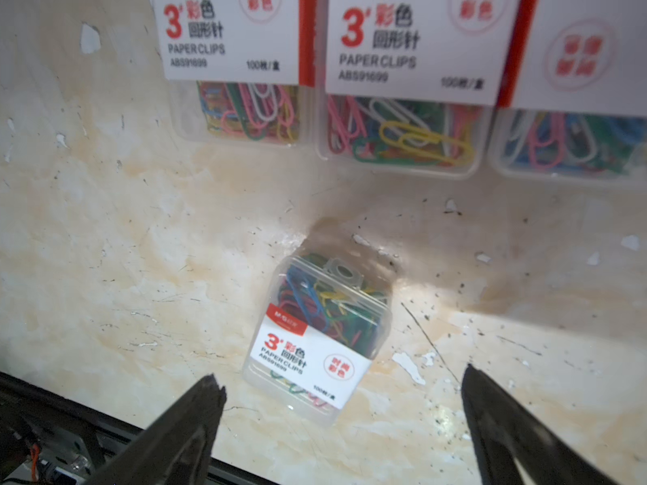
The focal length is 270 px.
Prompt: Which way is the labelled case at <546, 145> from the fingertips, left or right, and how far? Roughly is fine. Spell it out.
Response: Right five centimetres

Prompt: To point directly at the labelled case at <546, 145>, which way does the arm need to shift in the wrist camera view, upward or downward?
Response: Up

